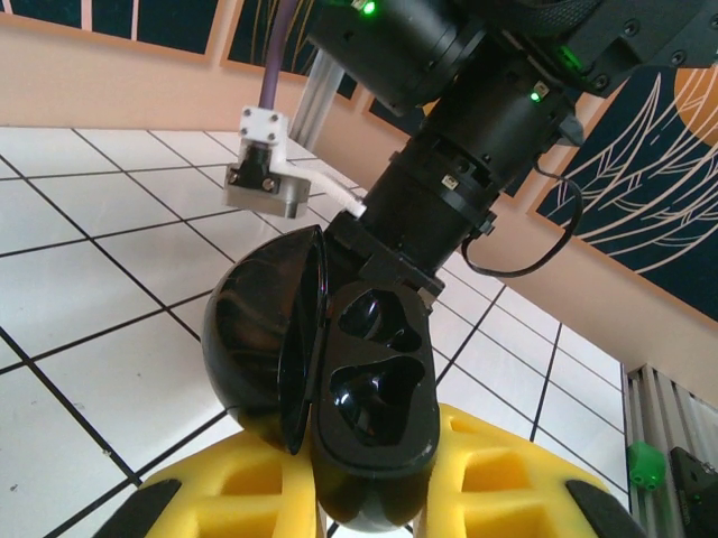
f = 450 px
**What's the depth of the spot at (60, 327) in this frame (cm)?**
29.4

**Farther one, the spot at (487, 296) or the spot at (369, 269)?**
spot at (487, 296)

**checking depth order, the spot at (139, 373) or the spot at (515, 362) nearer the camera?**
spot at (139, 373)

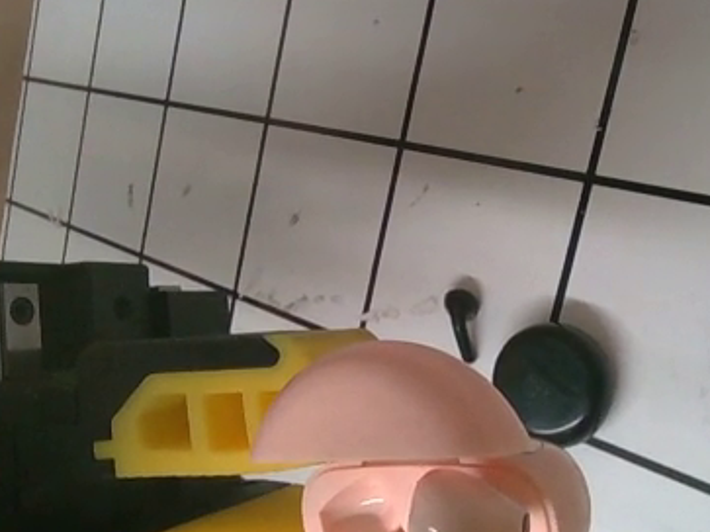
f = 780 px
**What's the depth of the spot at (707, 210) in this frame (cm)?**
27.4

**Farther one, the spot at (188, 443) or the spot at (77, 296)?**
spot at (77, 296)

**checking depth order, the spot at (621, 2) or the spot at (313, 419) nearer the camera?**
spot at (313, 419)

